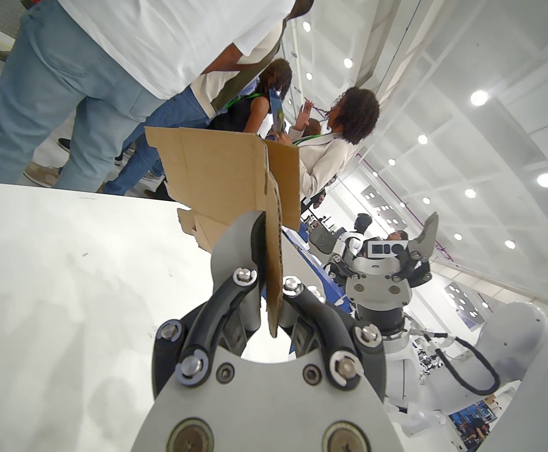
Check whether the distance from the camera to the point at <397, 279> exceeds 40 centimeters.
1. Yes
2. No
2
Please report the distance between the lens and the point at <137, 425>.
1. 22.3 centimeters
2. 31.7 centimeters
1
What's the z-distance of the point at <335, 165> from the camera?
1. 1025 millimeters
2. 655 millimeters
1
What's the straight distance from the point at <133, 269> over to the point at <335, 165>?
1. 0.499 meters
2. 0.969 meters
2
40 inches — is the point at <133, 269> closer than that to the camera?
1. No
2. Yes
2
